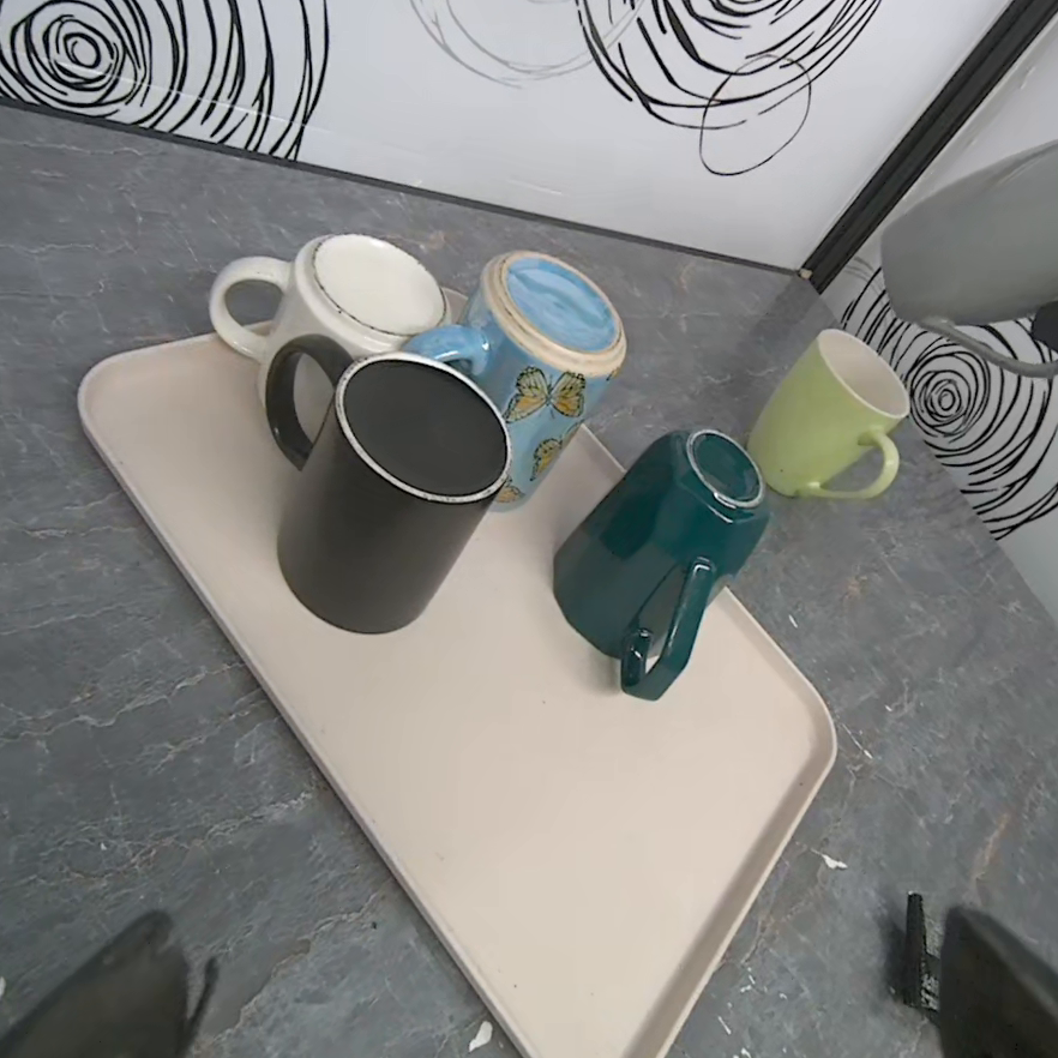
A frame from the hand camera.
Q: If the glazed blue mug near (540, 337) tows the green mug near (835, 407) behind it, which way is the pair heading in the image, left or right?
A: left
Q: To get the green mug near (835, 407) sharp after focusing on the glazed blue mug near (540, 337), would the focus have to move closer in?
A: no
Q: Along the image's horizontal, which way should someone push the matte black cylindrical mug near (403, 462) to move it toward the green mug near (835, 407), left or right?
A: right
